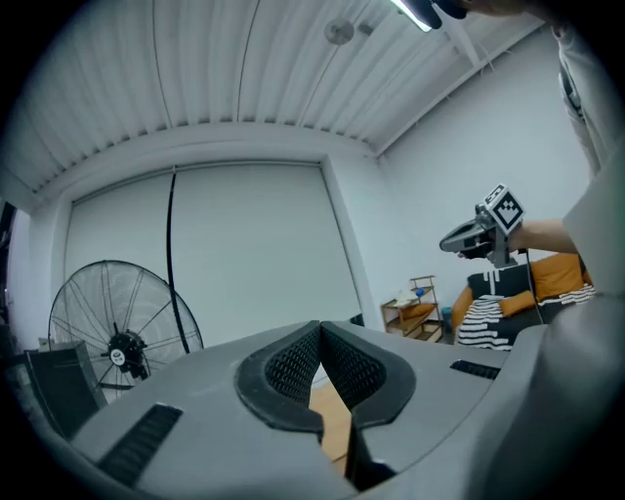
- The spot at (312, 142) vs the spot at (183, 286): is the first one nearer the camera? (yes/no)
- no
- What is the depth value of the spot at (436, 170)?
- Approximately 1.40 m.
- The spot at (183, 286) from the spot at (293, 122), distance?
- Looks like 2.01 m.
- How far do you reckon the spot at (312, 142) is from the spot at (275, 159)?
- Roughly 0.48 m.
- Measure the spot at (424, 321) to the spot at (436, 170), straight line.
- Somewhere around 1.94 m.
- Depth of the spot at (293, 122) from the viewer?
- Depth: 1.40 m.
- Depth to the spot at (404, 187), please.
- Maybe 1.83 m.
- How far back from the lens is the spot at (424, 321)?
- That's 1.56 m.
